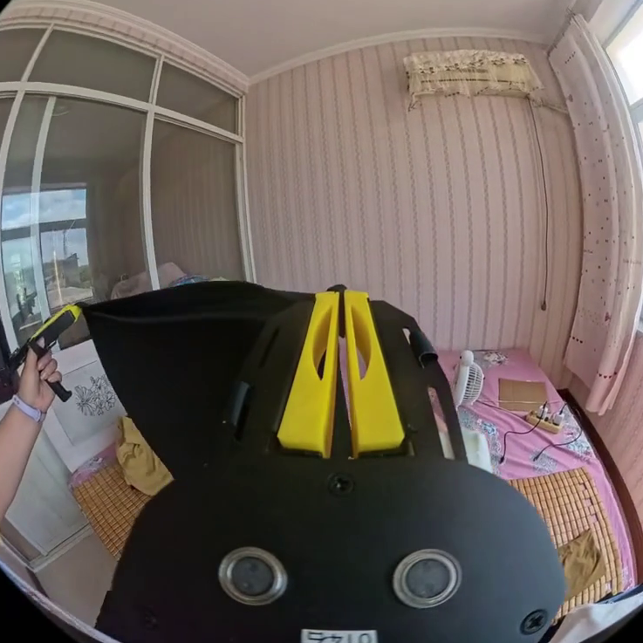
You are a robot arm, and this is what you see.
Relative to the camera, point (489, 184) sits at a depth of 1.09 m.
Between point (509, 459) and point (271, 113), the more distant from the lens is point (271, 113).
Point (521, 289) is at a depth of 1.21 m.
